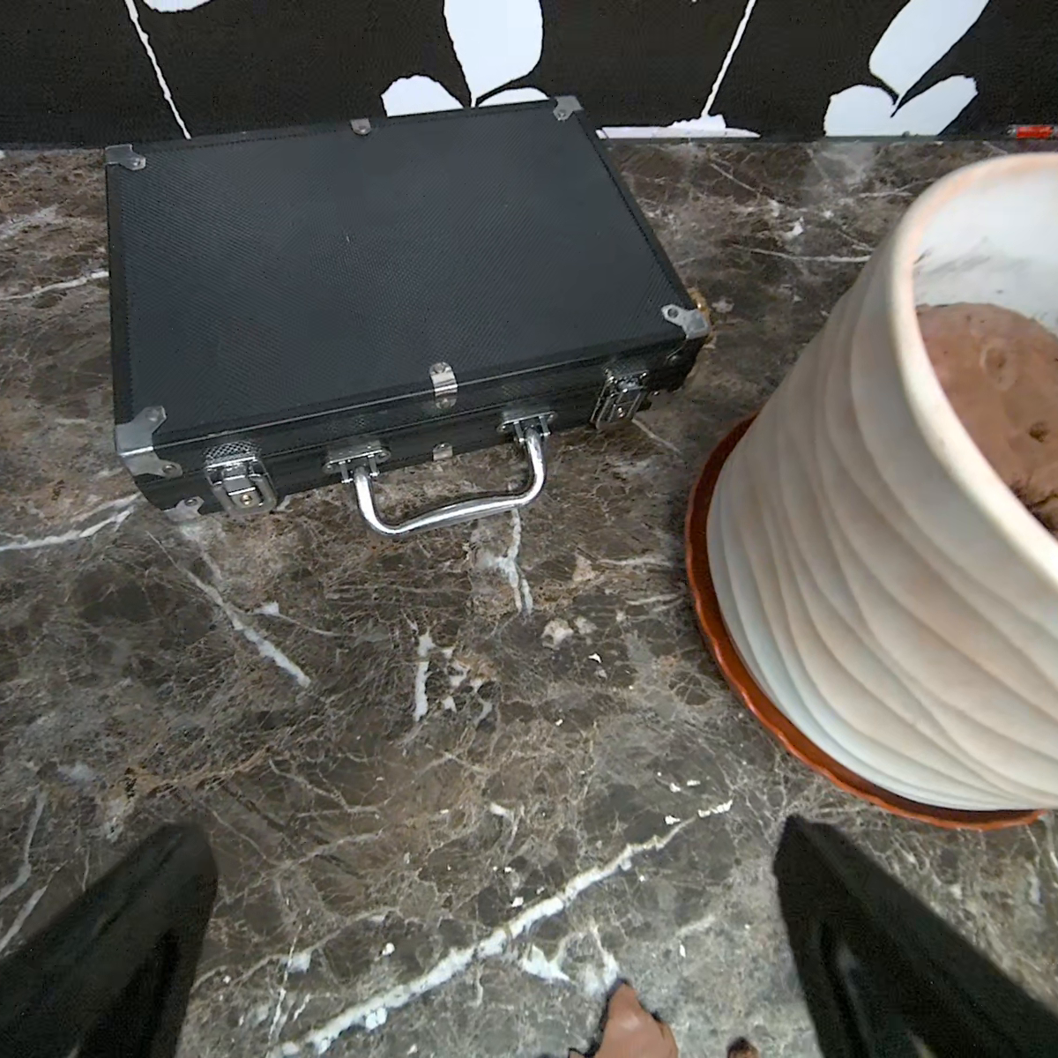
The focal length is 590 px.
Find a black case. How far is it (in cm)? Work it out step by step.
Pixel: (392, 288)
Endpoints: (112, 338), (676, 276)
Span in pixels = sqrt((676 - 112)^2 + (338 - 276)^2) = 567 px
Actual span ≈ 29.1 cm
Distance = focal length * actual span / span in pixels = 590 * 29.1 / 567 = 30.3 cm
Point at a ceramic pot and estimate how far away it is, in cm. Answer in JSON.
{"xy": [927, 633], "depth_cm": 16.7}
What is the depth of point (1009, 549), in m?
0.137
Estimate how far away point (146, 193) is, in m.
0.324
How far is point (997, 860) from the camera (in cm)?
27.4
